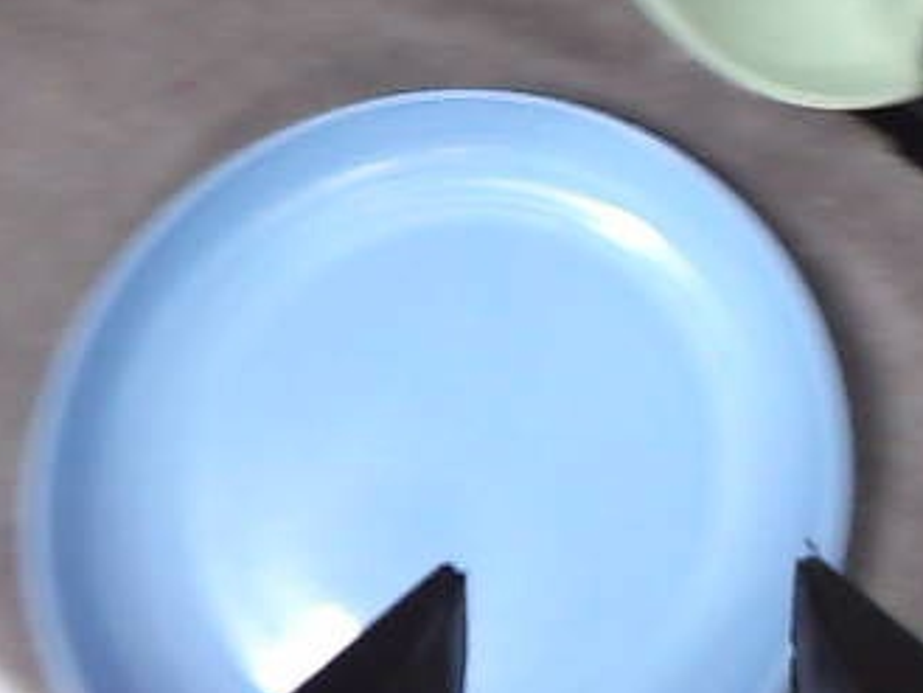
From the jaws, how far left or right is the blue plate @ (441, 475) in inches?

left: 1.9 inches

I'd like the distance from the camera to the blue plate @ (441, 475). (in inches)

13.0 inches

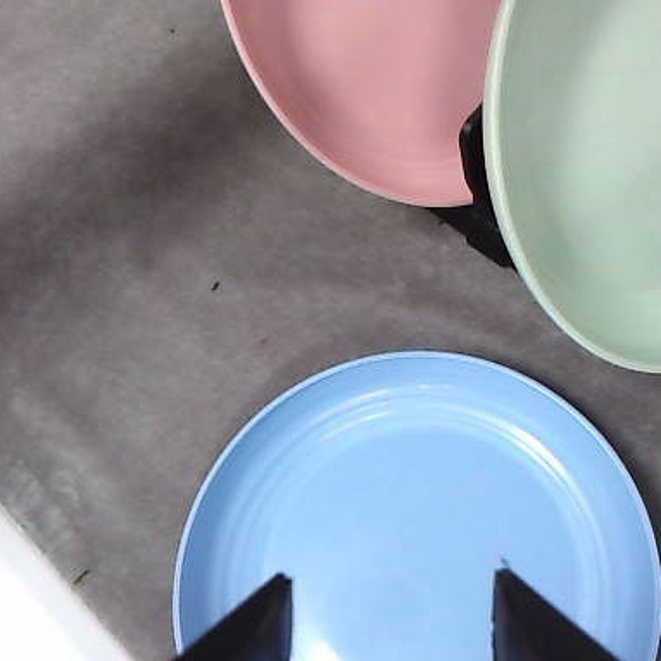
From the jaws, how far left or right is the blue plate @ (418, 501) in inches?

right: 0.5 inches

I'd like the distance from the camera to the blue plate. (in inches)

13.7 inches

